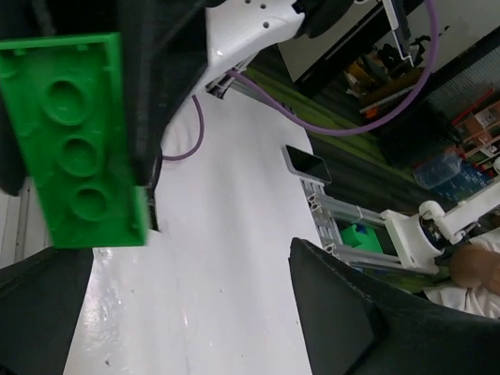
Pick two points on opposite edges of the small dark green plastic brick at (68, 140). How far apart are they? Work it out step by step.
Actual span ≈ 6.1 cm
Edges: (52, 39), (86, 247)
Span in pixels = sqrt((86 - 52)^2 + (247 - 39)^2) = 211 px
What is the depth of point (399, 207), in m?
3.521
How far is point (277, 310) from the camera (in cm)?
57.8
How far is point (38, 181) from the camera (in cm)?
10.5
